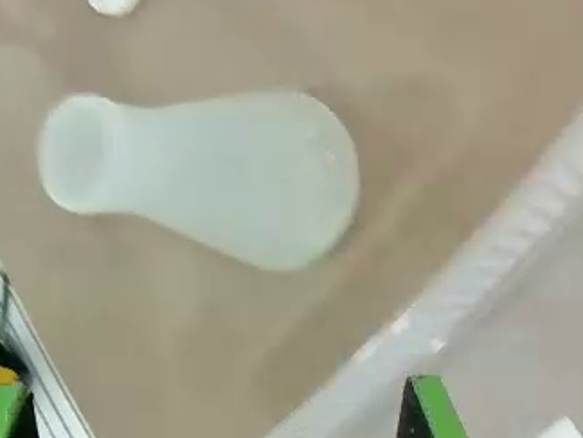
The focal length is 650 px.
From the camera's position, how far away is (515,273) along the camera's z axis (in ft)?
1.06

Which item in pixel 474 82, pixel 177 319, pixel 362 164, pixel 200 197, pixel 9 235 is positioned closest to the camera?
pixel 200 197

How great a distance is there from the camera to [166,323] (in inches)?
17.55

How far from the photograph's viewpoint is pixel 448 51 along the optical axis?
13.52 inches

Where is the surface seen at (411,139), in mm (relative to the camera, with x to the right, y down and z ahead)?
(67, -43, 356)

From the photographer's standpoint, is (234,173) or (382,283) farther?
(382,283)

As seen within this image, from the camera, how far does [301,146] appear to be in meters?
0.33

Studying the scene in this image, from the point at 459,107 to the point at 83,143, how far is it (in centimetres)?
19.8

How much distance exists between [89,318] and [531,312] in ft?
1.08

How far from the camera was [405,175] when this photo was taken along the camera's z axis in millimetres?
357

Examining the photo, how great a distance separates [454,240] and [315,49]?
0.463ft

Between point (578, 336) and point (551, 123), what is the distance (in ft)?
0.35

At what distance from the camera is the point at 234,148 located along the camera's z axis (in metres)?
0.29

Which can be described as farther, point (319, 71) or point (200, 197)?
point (319, 71)

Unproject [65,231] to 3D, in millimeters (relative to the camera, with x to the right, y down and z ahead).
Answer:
(-182, 10, 504)

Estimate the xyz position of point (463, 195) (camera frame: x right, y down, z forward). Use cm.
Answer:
(9.2, -1.2, 34.0)

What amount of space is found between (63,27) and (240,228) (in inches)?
11.83

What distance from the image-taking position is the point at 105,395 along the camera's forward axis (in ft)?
1.56

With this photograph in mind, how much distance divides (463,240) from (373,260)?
0.05 metres

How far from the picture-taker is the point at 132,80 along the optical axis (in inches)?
18.30

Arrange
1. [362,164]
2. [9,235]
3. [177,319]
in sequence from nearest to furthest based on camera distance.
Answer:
[362,164] → [177,319] → [9,235]

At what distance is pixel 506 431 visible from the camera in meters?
0.32
